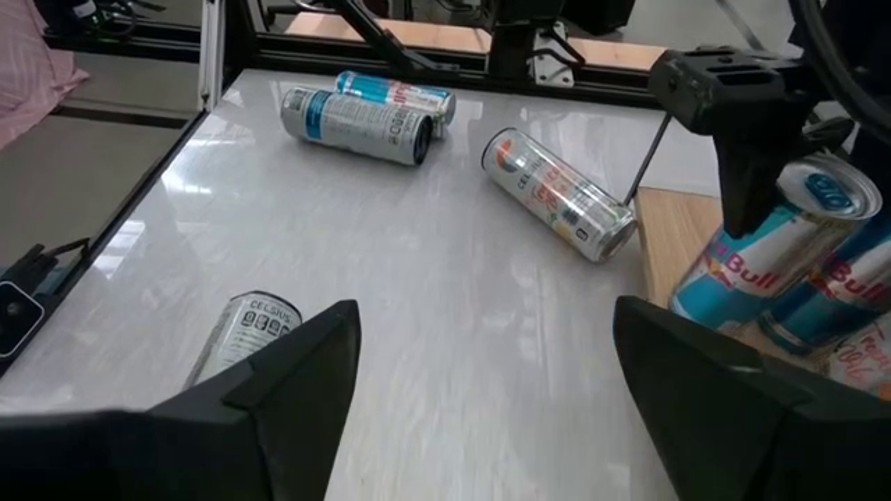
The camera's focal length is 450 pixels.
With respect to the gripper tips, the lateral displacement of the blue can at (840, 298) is 231 mm right.
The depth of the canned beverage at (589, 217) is 390 mm.
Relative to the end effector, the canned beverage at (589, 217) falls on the right.
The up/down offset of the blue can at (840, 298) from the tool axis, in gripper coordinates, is 69 mm down.
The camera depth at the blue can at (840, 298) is 271 mm.
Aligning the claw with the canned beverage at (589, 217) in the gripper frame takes 115 mm right and 58 mm down.
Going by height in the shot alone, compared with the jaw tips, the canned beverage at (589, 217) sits higher.
